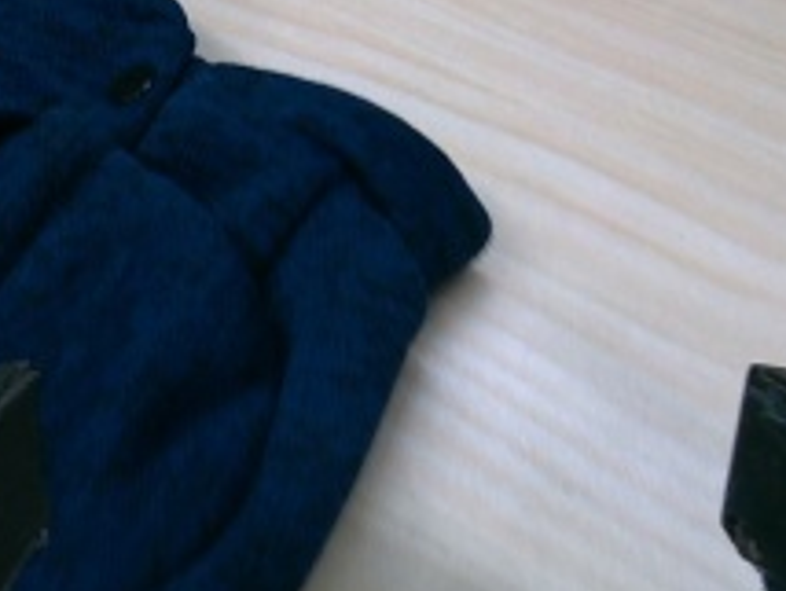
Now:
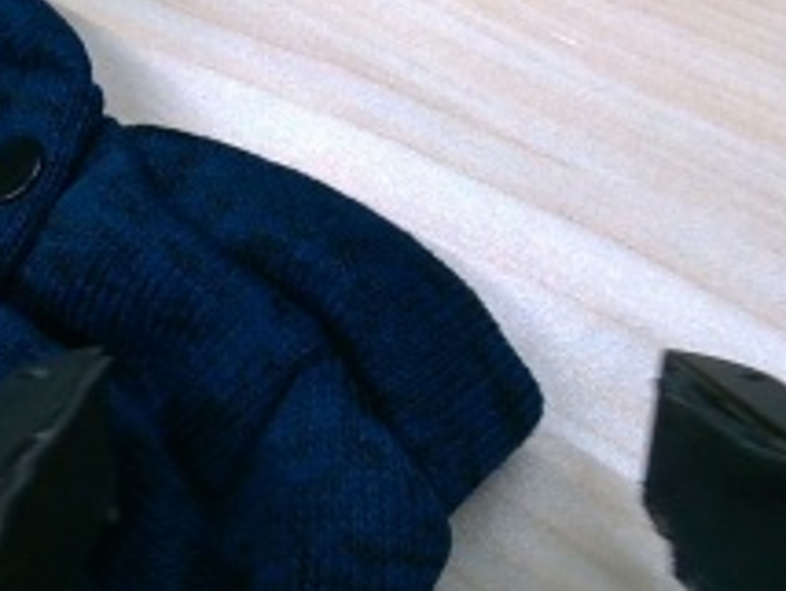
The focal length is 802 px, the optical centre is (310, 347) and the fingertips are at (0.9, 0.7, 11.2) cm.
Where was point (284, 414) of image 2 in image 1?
[319, 210]
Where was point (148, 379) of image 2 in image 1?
[226, 197]
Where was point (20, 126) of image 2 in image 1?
[139, 56]
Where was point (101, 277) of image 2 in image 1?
[195, 139]
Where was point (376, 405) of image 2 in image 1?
[380, 205]
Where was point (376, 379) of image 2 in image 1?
[379, 191]
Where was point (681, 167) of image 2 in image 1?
[598, 103]
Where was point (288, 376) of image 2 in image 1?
[322, 188]
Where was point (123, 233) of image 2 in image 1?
[212, 110]
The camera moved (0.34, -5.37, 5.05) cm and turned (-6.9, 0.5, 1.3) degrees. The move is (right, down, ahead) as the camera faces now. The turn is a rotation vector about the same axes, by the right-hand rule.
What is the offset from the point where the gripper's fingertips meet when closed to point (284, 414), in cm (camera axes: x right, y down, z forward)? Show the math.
Match in image 1: (319, 210)
Lens distortion: small
Corrected for the turn = (319, 210) rotated by (6.9, -0.5, -1.3) degrees = (308, 108)
Shift in y = 108 - 414 = -306 px
Pixels from centre = 108 - 347 = -239 px
Depth = (focal length * move down - pixels from centre * move ahead) / shift = (802 * (-5.37) - (-239) * 5.05) / (-306) = (-4306.74 - (-1206.95)) / (-306) = -3099.79 / (-306) = 10.1 cm
Right of the camera = (x - centre x) * depth / focal length = (284 - 310) * 10.1 / 802 = -0.3 cm
Down from the camera = (y - centre y) * depth / focal length = (414 - 347) * 10.1 / 802 = 0.8 cm
Offset = (right, down, depth) - fingertips = (-0.3, 0.8, 10.1) - (0.9, 0.7, 11.2) = (-1.2, 0.1, -1.1) cm
Would closing now pinch that exact spot? yes
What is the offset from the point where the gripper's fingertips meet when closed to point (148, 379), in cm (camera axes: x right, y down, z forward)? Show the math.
Match in image 1: (226, 197)
Lens distortion: small
Corrected for the turn = (226, 197) rotated by (6.9, -0.5, -1.3) degrees = (212, 96)
Shift in y = 96 - 379 = -283 px
Pixels from centre = 96 - 347 = -251 px
Depth = (focal length * move down - pixels from centre * move ahead) / shift = (802 * (-5.37) - (-251) * 5.05) / (-283) = (-4306.74 - (-1267.55)) / (-283) = -3039.19 / (-283) = 10.7 cm
Right of the camera = (x - centre x) * depth / focal length = (148 - 310) * 10.7 / 802 = -2.2 cm
Down from the camera = (y - centre y) * depth / focal length = (379 - 347) * 10.7 / 802 = 0.4 cm
Offset = (right, down, depth) - fingertips = (-2.2, 0.4, 10.7) - (0.9, 0.7, 11.2) = (-3.1, -0.3, -0.5) cm
Would closing now pinch that exact spot? maybe
